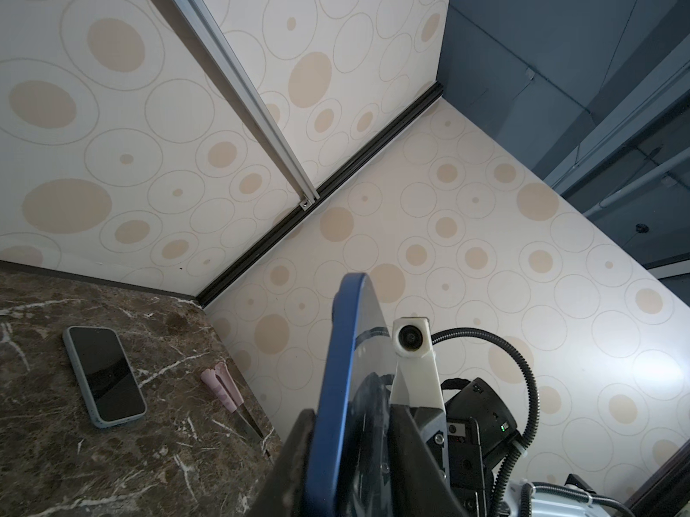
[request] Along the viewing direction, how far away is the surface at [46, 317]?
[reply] ~0.419 meters.
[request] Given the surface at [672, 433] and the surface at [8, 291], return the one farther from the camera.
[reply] The surface at [672, 433].
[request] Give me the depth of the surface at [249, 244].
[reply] ~0.840 meters.
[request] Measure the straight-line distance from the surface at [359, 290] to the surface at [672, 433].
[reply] ~0.944 meters.
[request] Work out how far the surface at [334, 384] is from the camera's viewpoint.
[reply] ~0.074 meters.
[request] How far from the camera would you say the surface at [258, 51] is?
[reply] ~0.472 meters.
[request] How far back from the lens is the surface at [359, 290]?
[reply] ~0.091 meters.
